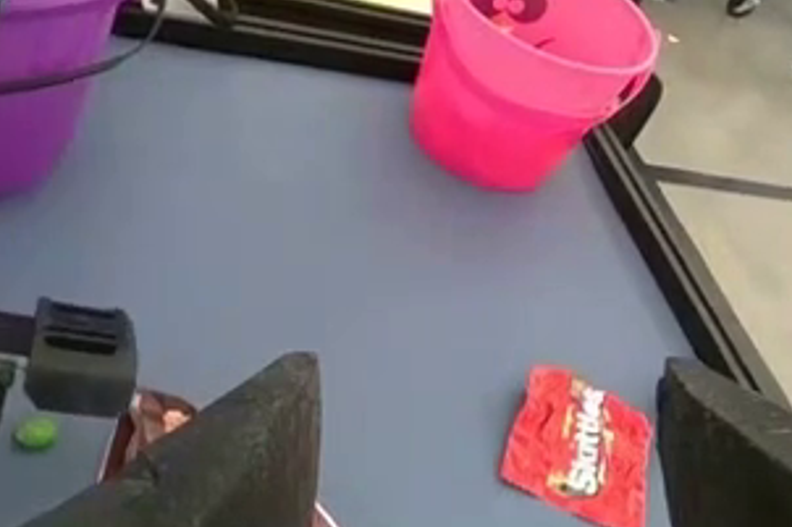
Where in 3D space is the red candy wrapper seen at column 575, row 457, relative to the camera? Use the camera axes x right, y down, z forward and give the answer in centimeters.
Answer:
[7.9, 10.7, 41.8]
